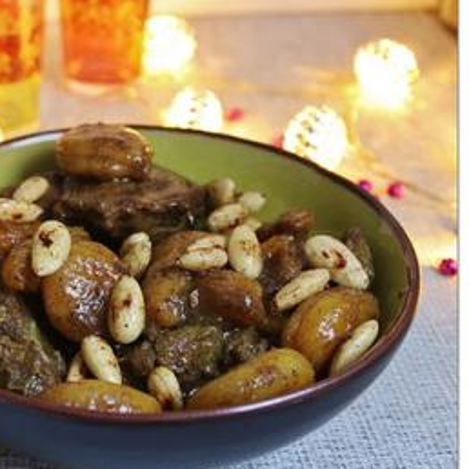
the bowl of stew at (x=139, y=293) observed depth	57.5 centimetres
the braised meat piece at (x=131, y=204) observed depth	61.4 centimetres
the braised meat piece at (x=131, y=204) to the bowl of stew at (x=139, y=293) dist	5.0 centimetres
